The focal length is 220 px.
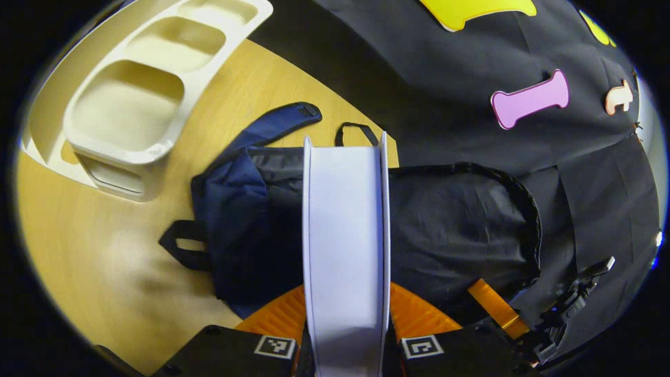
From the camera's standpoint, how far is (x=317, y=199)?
10.2 centimetres

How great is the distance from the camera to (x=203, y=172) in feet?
0.79

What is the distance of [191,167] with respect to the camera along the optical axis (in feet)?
0.76

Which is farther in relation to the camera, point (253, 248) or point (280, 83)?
point (280, 83)

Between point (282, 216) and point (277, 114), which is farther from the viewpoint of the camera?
point (277, 114)

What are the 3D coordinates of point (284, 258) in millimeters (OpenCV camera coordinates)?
(-63, 97, 250)

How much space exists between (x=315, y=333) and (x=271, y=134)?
31.3 cm

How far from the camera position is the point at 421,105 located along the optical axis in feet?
1.60

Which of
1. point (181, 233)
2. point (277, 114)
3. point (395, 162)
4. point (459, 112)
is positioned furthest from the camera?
point (395, 162)

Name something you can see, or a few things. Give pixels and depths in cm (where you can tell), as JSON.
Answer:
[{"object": "book", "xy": [345, 251], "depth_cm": 9.6}, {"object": "table", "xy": [114, 264]}, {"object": "schoolbag", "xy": [243, 217], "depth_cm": 24.0}, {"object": "bookshelf", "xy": [140, 87]}]

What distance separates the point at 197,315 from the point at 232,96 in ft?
1.17

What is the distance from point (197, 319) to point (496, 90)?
72.9 cm

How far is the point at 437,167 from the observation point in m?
0.25

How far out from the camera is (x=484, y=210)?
0.696 ft

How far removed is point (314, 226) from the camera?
9.9cm

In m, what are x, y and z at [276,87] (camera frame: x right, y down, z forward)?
(-0.118, -0.225, 0.374)

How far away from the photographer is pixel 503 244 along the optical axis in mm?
198

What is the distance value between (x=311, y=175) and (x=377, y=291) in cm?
7.1
